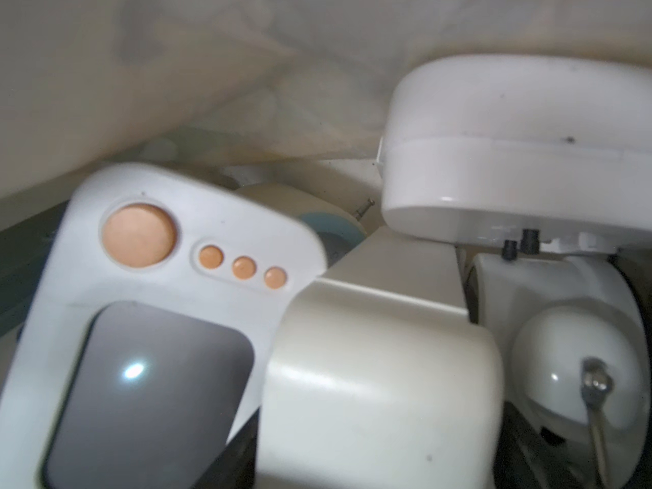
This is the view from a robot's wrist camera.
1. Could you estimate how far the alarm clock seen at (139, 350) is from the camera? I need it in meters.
0.098
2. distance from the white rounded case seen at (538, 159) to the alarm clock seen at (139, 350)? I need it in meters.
0.105
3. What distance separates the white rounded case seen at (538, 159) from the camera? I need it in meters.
0.066
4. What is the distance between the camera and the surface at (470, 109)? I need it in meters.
0.070
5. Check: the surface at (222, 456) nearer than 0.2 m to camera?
yep
